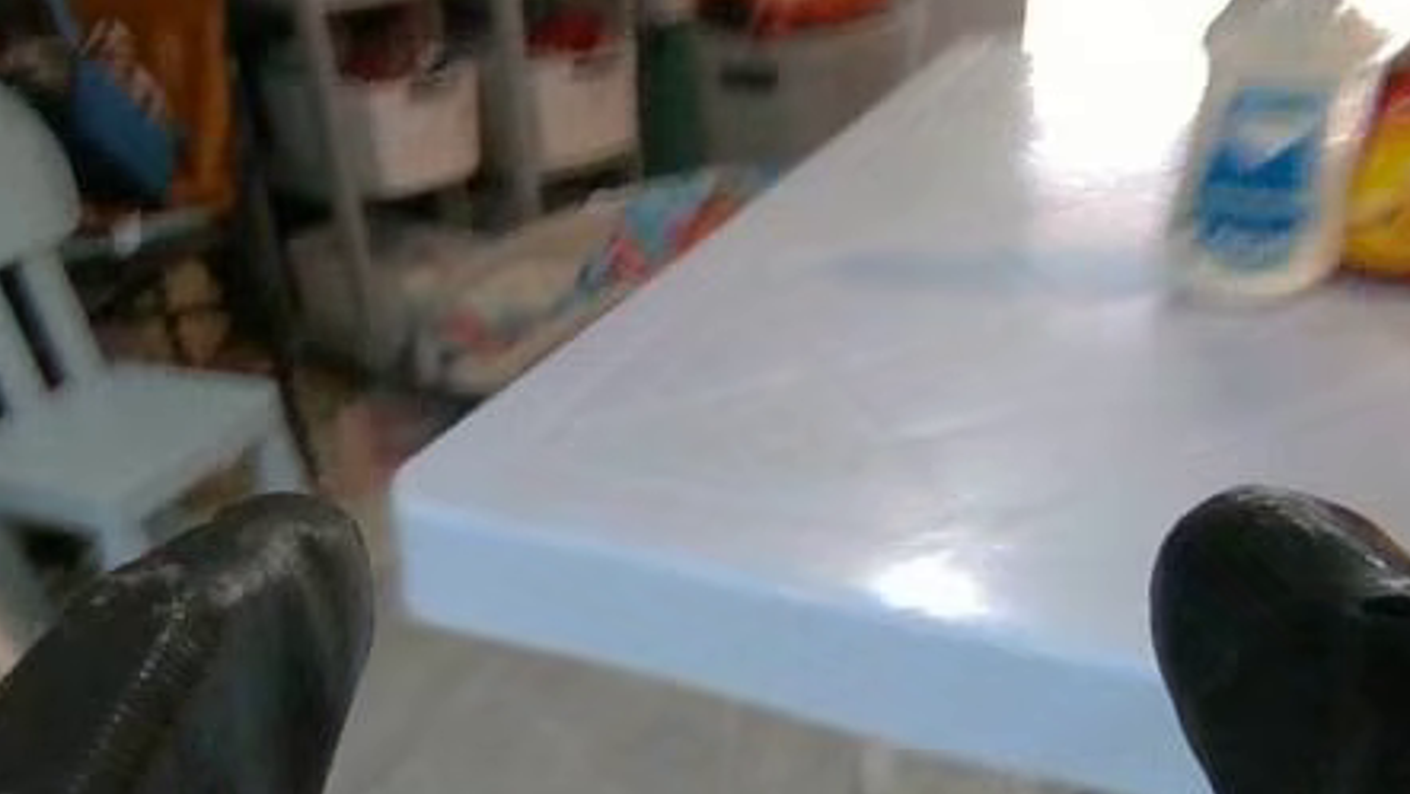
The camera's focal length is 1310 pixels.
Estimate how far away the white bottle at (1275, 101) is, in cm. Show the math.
Physical span ≈ 5.8 cm
Edges: (1211, 85), (1363, 123)
Span in pixels = √((1363 − 1211)² + (123 − 85)²) = 157 px
Depth = focal length × physical span ÷ span in pixels = 1310 × 5.8 ÷ 157 = 48.4 cm
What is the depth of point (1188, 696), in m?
0.101
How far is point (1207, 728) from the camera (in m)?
0.097
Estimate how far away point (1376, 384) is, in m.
0.441
